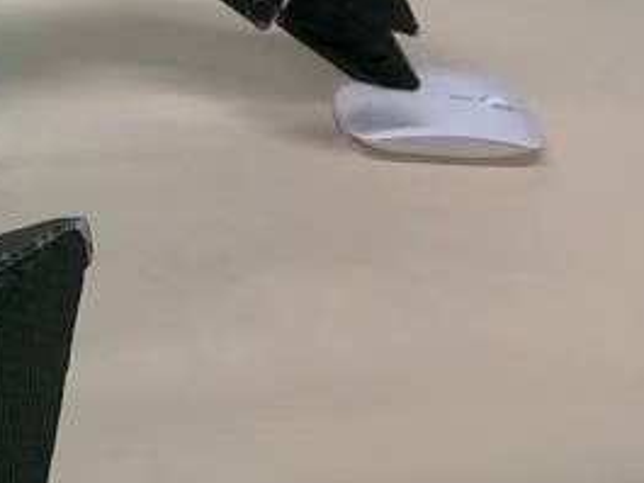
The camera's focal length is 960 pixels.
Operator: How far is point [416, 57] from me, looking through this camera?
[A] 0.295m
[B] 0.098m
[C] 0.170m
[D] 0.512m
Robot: [D]
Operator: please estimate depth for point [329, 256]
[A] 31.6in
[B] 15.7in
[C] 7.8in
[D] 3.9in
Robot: [B]
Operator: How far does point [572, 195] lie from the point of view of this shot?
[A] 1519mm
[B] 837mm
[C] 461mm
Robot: [C]
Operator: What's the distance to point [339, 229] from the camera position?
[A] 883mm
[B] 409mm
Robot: [B]
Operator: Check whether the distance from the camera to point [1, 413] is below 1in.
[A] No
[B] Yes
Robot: [A]
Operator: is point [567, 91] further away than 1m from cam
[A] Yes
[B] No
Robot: [B]
